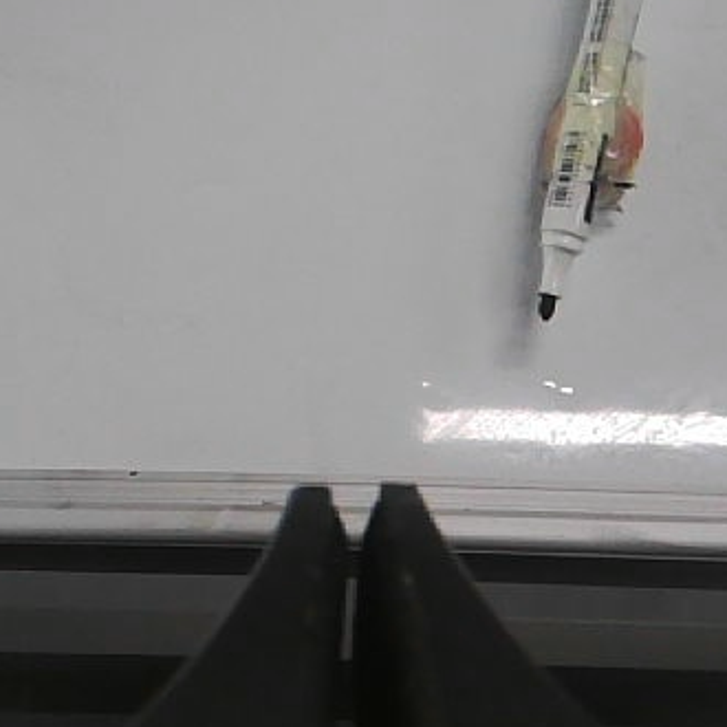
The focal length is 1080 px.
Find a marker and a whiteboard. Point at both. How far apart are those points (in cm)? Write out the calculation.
Marker: at (595, 106), depth ≈ 32.5 cm
Whiteboard: at (100, 111), depth ≈ 35.1 cm
Offset across the image ≈ 15.4 cm
Depth offset = 35.1 − 32.5 = 2.6 cm
Straight-line distance = √(offset across the image² + depth offset²) = √(15.4² + 2.6²) = 15.6 cm
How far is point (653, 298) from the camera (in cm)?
33.9
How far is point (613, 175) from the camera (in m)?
0.331
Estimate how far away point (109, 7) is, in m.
0.360
